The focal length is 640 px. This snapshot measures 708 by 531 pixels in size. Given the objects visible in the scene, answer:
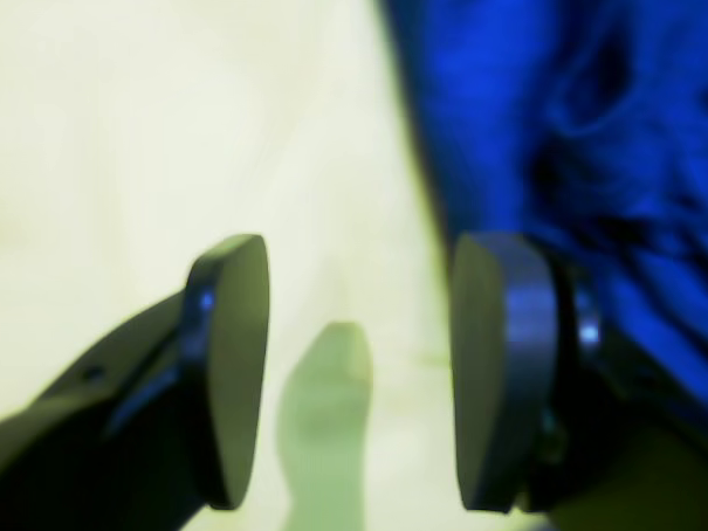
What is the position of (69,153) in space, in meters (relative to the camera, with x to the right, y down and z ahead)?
(-0.065, -0.025, 0.152)

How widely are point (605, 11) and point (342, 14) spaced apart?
0.248 ft

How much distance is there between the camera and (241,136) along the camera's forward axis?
0.17m

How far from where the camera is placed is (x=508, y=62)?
179 mm

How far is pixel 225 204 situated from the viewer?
16.4cm

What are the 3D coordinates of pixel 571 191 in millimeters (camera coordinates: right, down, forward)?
(63, -21, 183)

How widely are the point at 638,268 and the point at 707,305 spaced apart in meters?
0.03

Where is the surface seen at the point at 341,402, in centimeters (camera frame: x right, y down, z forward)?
(-0.3, 3.8, 17.1)

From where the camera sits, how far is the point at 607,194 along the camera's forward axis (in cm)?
18.1

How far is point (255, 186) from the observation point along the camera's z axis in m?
0.17

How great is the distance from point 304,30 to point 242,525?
130 mm

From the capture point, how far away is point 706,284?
18.8 cm

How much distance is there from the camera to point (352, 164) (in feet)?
0.58

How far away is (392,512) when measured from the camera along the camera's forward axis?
175mm

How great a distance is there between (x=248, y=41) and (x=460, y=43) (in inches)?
2.19

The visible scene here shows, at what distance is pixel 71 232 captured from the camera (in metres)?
0.15

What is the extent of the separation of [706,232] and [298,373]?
0.417 ft

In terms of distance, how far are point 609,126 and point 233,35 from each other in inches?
4.13
